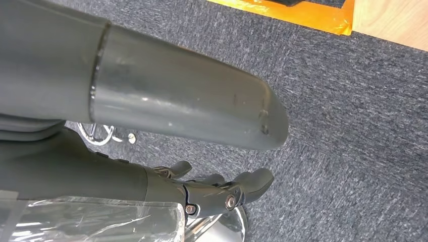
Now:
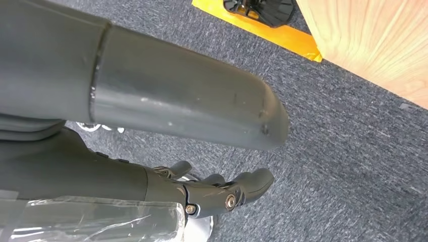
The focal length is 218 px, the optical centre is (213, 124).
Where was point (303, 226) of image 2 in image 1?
[350, 223]
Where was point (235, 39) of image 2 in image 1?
[247, 25]
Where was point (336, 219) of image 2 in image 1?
[390, 211]
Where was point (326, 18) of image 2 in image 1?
out of view
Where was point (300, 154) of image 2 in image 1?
[337, 141]
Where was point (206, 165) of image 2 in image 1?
[230, 166]
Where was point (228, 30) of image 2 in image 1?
[238, 17]
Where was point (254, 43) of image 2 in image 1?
[269, 26]
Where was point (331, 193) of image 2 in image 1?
[381, 182]
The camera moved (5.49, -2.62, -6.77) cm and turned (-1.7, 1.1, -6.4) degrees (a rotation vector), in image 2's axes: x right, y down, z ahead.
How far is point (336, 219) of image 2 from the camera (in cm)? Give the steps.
Match in image 1: (390, 211)
Lens distortion: small
Corrected for the turn = (390, 211) rotated by (1.7, -1.1, 6.4) degrees = (371, 221)
Parallax in x = 371 − 336 = 35 px
Pixels from centre = 371 − 213 = 158 px
Depth = (focal length × move right − pixels from centre × move ahead) / parallax = (218 × 5.49 − 158 × (-6.77)) / 35 = (1196.82 − (-1069.66)) / 35 = 2266.48 / 35 = 64.8 cm
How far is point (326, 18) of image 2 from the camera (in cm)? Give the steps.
Match in image 1: out of view, so can't triangulate
Depth ≈ 27.1 cm
